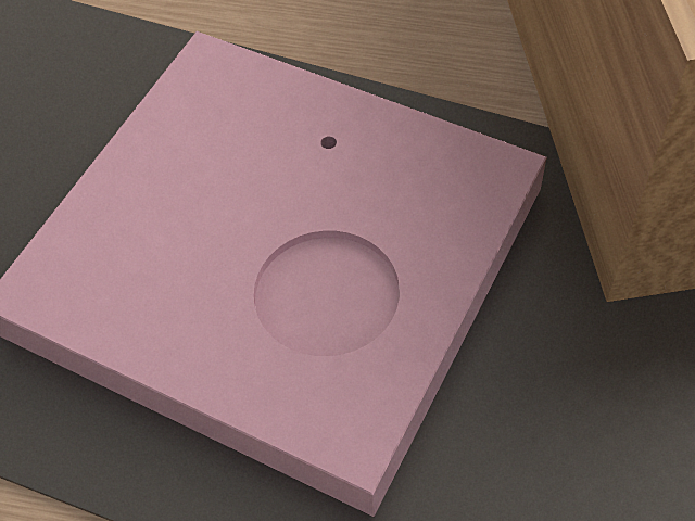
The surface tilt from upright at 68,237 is 90°.
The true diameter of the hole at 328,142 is 6 millimetres.
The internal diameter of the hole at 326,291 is 52 millimetres.
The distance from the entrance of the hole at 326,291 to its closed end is 5 millimetres.
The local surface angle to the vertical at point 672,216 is 0°.
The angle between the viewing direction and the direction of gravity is 33°.
